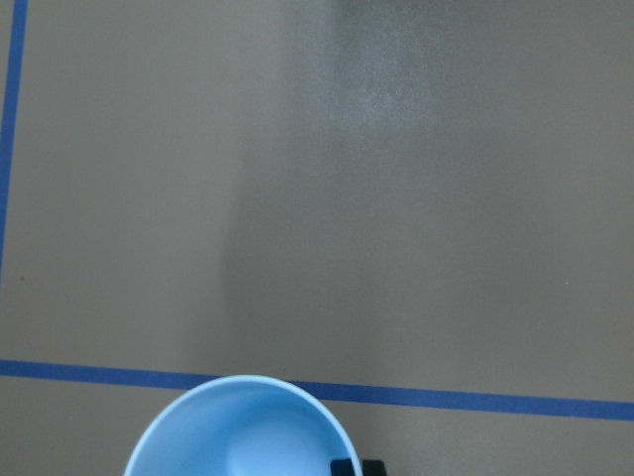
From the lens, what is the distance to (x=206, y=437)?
0.682 ft

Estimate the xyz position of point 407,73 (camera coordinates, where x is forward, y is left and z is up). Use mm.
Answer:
(275, -54, 98)

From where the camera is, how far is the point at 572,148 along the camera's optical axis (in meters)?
0.263

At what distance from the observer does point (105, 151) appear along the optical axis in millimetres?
292

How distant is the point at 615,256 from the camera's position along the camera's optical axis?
0.258m

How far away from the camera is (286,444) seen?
0.228 meters

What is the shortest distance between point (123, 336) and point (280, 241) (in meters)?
0.115

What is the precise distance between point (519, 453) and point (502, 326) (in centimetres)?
7.2

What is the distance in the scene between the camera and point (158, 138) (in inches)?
11.36

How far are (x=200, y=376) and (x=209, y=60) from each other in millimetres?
196

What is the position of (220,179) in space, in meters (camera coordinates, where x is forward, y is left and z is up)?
(0.283, 0.060, 0.035)

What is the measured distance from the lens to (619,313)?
0.840 ft

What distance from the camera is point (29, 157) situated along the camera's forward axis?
0.298 metres

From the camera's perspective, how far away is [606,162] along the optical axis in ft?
0.855

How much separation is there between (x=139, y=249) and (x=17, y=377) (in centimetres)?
11.3

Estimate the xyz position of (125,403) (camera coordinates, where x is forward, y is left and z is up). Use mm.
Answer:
(281, 118, -103)

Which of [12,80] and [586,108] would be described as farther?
[12,80]

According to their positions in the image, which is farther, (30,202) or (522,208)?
(30,202)

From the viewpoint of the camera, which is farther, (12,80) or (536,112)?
(12,80)

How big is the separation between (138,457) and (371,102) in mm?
219

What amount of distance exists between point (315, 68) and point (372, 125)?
1.98 inches
